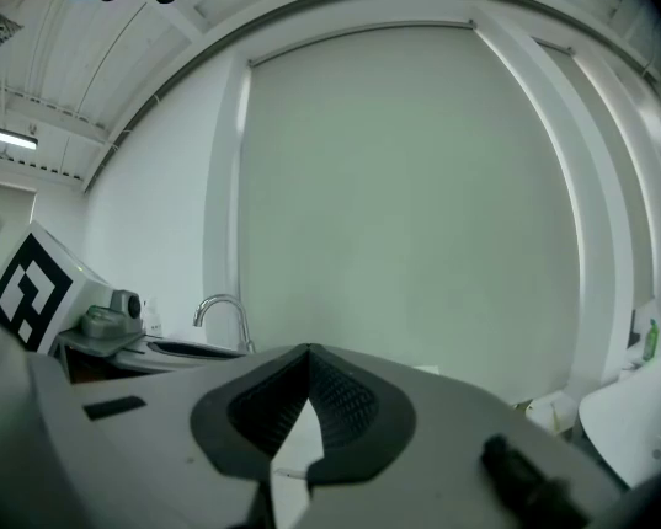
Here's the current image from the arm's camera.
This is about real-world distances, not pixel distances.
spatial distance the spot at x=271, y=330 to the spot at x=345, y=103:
109.6 cm
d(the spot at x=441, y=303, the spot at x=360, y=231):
39.1 cm
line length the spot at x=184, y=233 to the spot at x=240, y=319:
52.3 cm
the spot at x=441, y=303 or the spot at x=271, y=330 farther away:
the spot at x=271, y=330
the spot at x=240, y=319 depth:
48.9 cm
